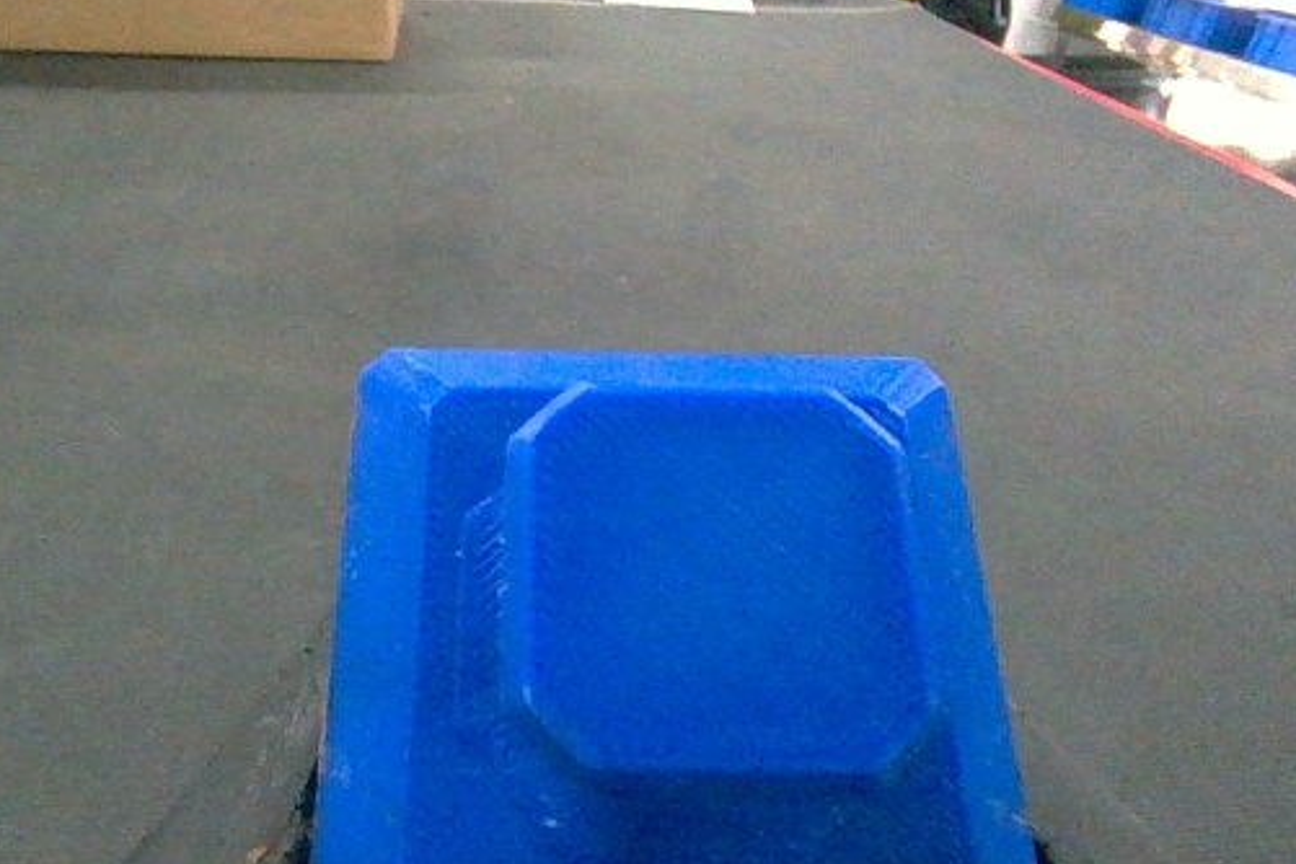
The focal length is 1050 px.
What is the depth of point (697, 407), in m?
0.07
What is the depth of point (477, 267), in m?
0.69
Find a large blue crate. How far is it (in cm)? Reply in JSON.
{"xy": [666, 733], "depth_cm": 6.2}
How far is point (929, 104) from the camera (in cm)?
109.2
